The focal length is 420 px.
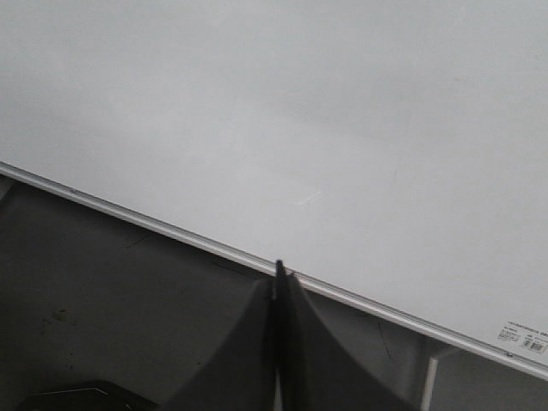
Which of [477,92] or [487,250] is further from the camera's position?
[487,250]

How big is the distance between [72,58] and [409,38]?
332 millimetres

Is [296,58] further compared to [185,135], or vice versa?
[185,135]

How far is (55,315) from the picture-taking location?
45.66 inches

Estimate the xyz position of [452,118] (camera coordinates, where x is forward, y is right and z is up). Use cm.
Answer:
(35.0, 14.7, 7.2)

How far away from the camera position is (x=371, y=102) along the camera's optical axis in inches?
14.37

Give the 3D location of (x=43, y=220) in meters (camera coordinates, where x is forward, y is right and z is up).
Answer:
(1.283, -0.694, -0.045)

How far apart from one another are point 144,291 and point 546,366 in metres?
0.993

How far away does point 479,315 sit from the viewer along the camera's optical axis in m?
0.435

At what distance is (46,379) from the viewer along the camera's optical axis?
42.44 inches

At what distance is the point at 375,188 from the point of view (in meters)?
0.404

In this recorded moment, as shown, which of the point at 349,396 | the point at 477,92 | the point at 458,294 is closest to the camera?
the point at 349,396

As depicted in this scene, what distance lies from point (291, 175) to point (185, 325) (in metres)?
0.849

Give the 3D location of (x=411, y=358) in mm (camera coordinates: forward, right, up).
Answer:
(1125, 358, -397)

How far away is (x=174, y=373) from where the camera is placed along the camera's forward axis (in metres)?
1.095

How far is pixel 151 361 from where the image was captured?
1108mm

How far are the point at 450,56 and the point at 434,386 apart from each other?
0.905m

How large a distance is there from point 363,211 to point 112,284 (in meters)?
0.977

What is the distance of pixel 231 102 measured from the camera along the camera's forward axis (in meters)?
0.406

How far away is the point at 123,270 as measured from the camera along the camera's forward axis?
4.004 feet

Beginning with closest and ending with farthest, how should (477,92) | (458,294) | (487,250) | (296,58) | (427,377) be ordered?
(477,92)
(296,58)
(487,250)
(458,294)
(427,377)

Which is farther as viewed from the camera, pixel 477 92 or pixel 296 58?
pixel 296 58

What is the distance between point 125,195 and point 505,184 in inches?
15.69
